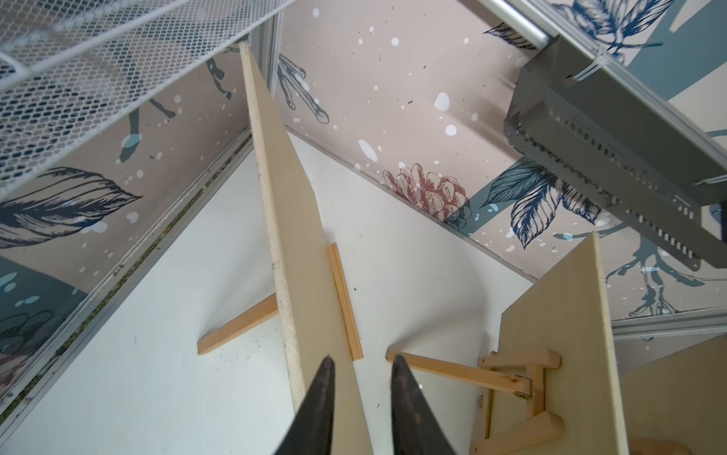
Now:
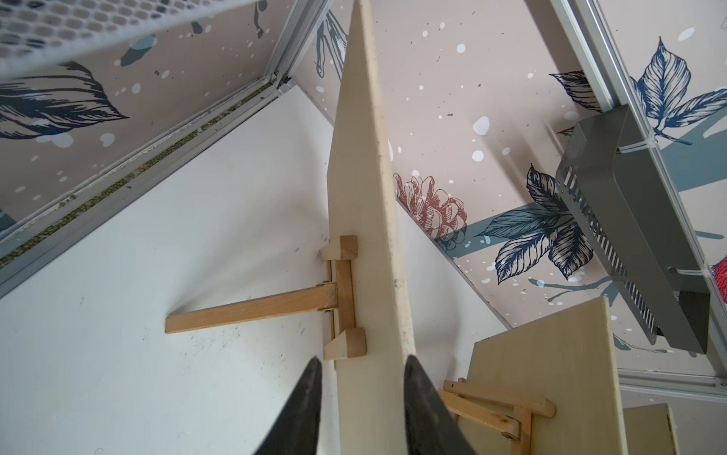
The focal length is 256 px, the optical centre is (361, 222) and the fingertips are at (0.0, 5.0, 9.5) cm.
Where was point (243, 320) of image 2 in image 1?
[242, 329]
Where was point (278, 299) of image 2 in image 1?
[261, 305]
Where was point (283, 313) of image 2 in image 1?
[263, 316]
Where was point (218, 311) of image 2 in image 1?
[226, 326]
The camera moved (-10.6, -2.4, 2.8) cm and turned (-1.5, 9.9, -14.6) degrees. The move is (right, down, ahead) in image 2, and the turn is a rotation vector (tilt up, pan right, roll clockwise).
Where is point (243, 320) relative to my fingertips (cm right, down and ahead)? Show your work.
In image 1: (242, 329)
Lens distortion: small
Corrected for the turn = (242, 329) rotated by (1.5, -9.9, 14.6) degrees = (159, 290)
Parallax in x = 159 - 243 = -84 px
Pixels from centre = 159 - 361 = -202 px
Depth = (focal length * move right - pixels from centre * move ahead) / parallax = (256 * (-10.6) - (-202) * 2.8) / (-84) = (-2713.6 - (-565.6)) / (-84) = -2148 / (-84) = 25.6 cm
Right of the camera: about -11.8 cm
Down from the camera: about 9.1 cm
From the fingertips = (right, down, depth) - fingertips = (-11.8, 9.1, 25.6) - (0.0, 5.0, 9.5) = (-11.8, 4.1, 16.1) cm
Is that point where the fingertips would close? no
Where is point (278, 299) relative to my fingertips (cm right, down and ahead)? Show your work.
In image 1: (261, 305)
Lens distortion: small
Corrected for the turn = (261, 305) rotated by (1.5, -9.9, 14.6) degrees = (188, 269)
Parallax in x = 188 - 278 = -90 px
Pixels from centre = 188 - 361 = -173 px
Depth = (focal length * move right - pixels from centre * move ahead) / parallax = (256 * (-10.6) - (-173) * 2.8) / (-90) = (-2713.6 - (-484.4)) / (-90) = -2229.2 / (-90) = 24.8 cm
Right of the camera: about -8.1 cm
Down from the camera: about 7.0 cm
From the fingertips = (right, down, depth) - fingertips = (-8.1, 7.0, 24.8) - (0.0, 5.0, 9.5) = (-8.1, 2.0, 15.3) cm
Is that point where the fingertips would close? no
